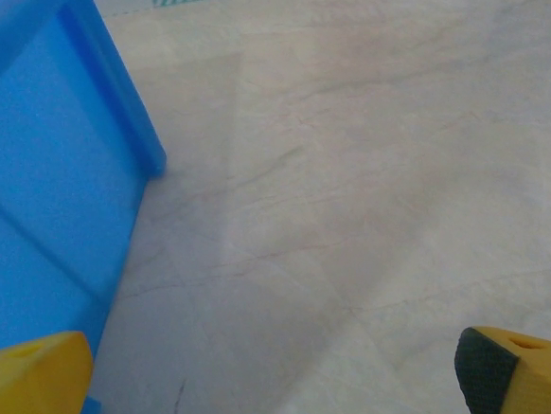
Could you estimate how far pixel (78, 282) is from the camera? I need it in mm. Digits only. 146
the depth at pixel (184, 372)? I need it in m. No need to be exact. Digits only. 0.15
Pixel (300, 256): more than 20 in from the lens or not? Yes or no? No.
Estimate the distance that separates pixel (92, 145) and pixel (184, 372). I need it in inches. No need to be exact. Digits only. 4
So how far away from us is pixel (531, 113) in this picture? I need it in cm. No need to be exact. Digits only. 21
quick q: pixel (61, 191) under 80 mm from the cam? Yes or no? No.
